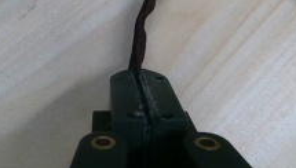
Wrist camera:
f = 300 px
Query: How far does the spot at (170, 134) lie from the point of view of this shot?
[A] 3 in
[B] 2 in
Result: [A]
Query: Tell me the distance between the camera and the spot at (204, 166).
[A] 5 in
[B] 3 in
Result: [B]
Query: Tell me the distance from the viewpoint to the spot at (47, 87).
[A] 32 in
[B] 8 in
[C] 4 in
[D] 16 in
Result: [C]
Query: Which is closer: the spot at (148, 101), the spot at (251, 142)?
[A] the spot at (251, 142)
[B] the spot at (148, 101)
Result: [B]
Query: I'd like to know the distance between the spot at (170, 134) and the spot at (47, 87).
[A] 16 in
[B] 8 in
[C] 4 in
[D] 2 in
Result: [D]
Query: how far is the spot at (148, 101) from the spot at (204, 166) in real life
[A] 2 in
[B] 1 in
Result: [B]
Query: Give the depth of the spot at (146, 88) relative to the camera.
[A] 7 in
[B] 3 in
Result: [B]
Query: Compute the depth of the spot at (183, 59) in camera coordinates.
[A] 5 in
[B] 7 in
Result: [A]
